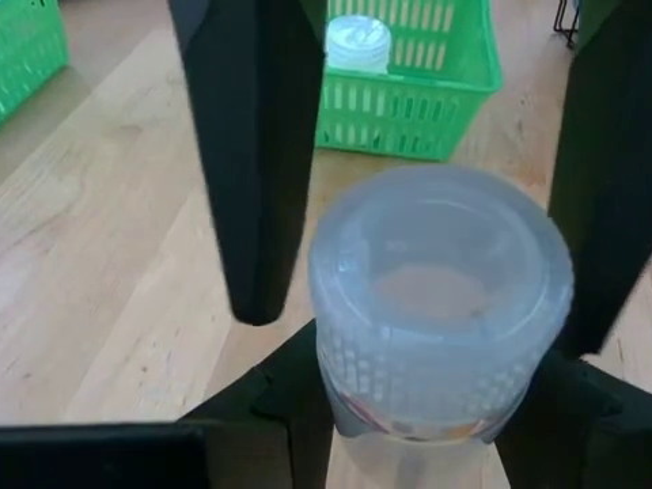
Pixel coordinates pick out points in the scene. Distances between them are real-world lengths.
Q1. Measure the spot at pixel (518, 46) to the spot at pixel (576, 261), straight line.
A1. 33.8 centimetres.

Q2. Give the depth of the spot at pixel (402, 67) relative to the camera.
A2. 29.8 centimetres.

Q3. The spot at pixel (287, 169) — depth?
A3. 7.2 centimetres.

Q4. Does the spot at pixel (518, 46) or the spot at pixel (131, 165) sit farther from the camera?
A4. The spot at pixel (518, 46).

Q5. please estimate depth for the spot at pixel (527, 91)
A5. 29.6 centimetres.

